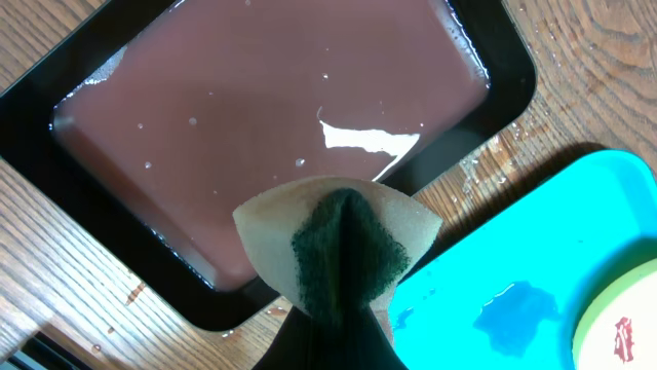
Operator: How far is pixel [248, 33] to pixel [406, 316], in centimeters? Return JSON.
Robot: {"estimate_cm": 24.6}
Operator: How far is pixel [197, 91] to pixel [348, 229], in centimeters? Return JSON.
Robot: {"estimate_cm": 18.4}
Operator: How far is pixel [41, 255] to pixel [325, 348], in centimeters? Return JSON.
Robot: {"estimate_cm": 26.4}
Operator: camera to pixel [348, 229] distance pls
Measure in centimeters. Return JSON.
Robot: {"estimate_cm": 6.9}
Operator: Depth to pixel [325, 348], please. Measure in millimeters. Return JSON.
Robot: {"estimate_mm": 68}
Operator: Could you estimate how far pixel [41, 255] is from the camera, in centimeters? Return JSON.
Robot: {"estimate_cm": 23.5}
